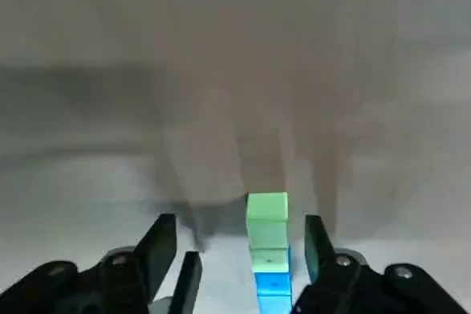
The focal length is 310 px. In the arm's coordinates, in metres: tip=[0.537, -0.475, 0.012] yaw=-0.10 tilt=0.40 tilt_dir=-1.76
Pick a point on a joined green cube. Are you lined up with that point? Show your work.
Joined green cube: pixel (266, 222)
Where the gripper would land: (243, 210)
Error right in the image ≈ 0.013 m
Error up in the image ≈ 0.012 m (as if seen from straight overhead; perspective puts the point's pixel below the landing spot)
Image right, in the arm's axes = (cos(yaw), sin(yaw)) = (cos(-0.10), sin(-0.10)) = (0.995, -0.100)
Image up, in the arm's axes = (-sin(yaw), cos(yaw)) = (0.100, 0.995)
Move = error right × image right + error up × image up = 0.013 × (0.995, -0.100) + 0.012 × (0.100, 0.995) = (0.014, 0.011) m
Goal = tip + move = (0.537, -0.475) + (0.014, 0.011) = (0.551, -0.464) m
Length of the move = √(0.014² + 0.011²) = 0.018 m
Lined up (within 0.02 m)? 0.018 < 0.02, so yes
